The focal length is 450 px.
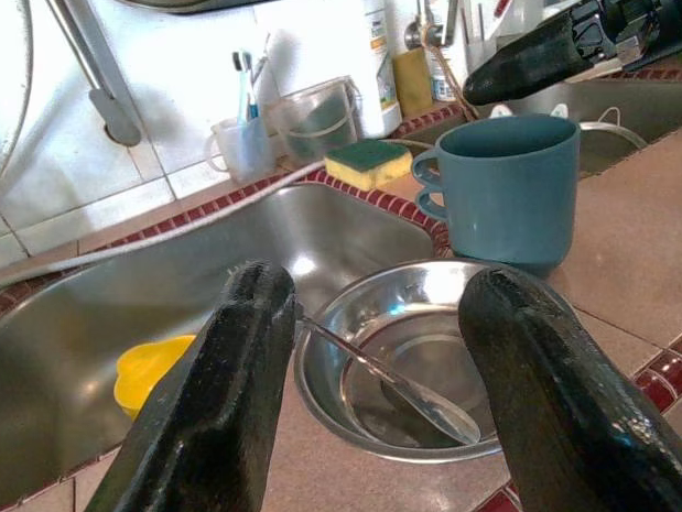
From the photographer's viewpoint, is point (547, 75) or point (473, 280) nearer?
point (473, 280)

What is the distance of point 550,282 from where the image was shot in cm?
29.1

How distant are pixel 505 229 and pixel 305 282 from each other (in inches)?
15.70

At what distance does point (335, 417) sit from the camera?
21.1cm

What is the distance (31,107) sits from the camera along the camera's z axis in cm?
50.9

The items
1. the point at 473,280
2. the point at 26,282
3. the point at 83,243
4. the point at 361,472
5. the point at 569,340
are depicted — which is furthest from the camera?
the point at 83,243

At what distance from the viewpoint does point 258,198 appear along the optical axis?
57.7 centimetres

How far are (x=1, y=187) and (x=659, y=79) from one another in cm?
88.1

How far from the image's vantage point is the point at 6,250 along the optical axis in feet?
1.790

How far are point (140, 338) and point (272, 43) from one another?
1.442 ft

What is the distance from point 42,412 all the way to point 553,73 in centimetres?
53.2

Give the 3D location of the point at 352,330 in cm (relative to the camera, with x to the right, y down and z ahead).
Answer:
(0.7, 4.7, 27.7)

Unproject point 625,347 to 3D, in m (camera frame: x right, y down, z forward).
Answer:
(0.152, 0.049, 0.233)

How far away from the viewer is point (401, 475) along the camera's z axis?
0.202m

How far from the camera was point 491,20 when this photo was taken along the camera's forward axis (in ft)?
2.444

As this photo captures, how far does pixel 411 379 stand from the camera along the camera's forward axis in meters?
0.248

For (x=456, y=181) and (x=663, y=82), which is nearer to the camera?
(x=456, y=181)

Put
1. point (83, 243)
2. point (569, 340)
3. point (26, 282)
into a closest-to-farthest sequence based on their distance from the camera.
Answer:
point (569, 340), point (26, 282), point (83, 243)

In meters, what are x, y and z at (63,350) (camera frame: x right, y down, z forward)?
(-0.316, 0.108, 0.503)

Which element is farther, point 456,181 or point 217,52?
point 217,52

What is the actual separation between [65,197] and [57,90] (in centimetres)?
12.8

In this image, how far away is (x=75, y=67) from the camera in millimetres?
517

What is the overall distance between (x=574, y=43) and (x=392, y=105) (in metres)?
0.458
